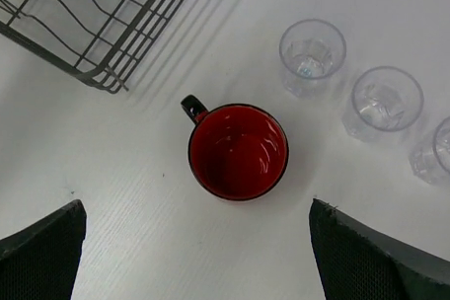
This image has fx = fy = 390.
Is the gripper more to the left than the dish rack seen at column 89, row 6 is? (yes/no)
no
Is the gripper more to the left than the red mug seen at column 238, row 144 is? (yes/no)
yes
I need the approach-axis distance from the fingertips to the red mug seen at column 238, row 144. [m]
0.201
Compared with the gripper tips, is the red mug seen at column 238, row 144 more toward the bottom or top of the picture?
top
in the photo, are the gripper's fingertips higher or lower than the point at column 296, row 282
higher
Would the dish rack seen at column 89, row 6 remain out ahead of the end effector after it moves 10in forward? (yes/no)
yes
